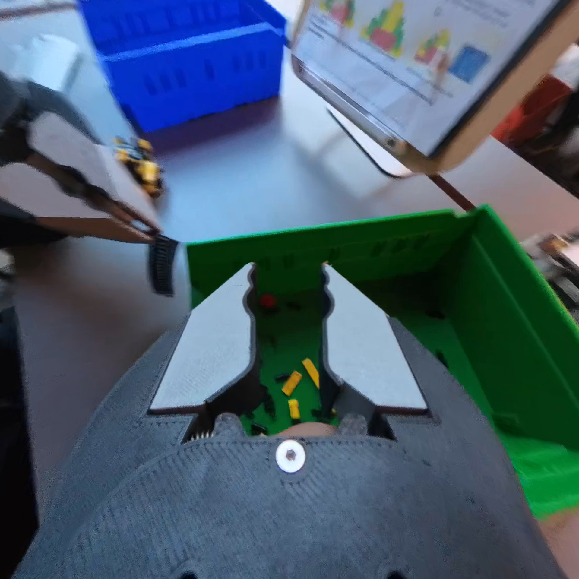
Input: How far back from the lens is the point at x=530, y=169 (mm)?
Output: 401
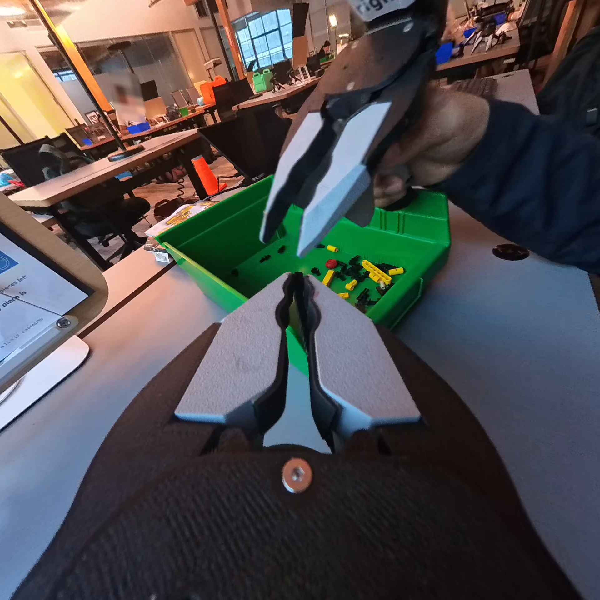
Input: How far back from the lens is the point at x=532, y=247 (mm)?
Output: 264
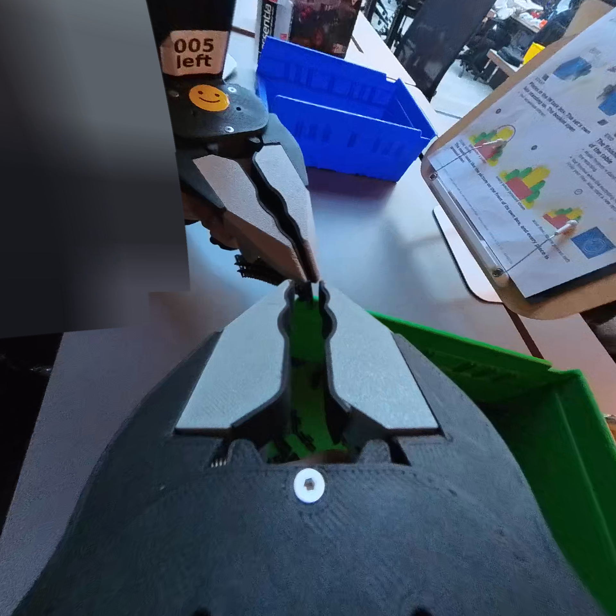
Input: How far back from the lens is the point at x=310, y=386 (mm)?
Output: 275
